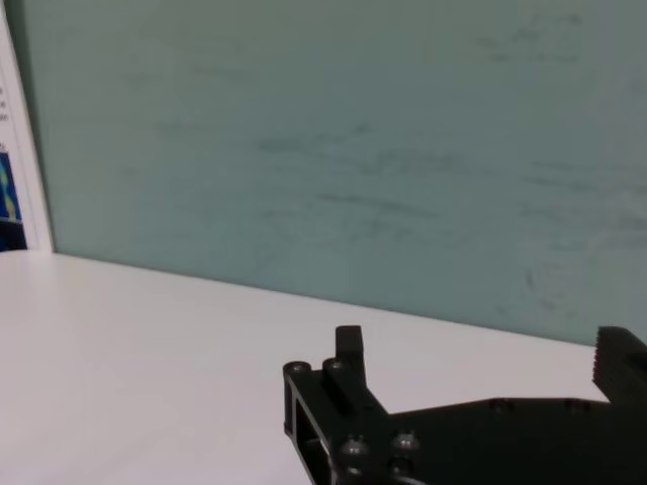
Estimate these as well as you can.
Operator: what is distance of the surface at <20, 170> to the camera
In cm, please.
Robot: 72.0 centimetres
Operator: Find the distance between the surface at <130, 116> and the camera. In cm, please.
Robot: 63.3 centimetres
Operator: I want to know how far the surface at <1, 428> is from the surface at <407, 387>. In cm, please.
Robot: 26.9 centimetres
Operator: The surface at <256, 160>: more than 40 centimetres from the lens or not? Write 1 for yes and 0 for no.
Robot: 1
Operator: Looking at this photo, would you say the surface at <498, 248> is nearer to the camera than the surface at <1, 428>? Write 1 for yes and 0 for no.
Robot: 0
